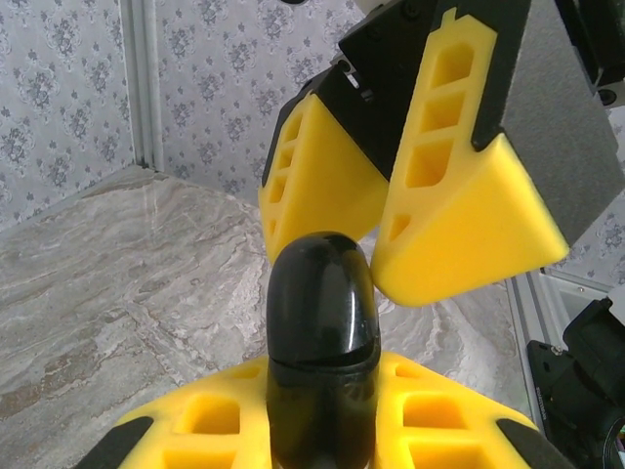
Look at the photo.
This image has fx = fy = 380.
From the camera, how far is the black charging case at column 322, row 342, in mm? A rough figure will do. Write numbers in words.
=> sixty-two millimetres
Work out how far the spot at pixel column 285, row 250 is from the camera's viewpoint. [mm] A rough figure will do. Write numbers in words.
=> seventy-seven millimetres
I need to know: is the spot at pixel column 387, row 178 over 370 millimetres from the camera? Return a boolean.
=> false
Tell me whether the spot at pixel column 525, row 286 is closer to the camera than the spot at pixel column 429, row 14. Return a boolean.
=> false
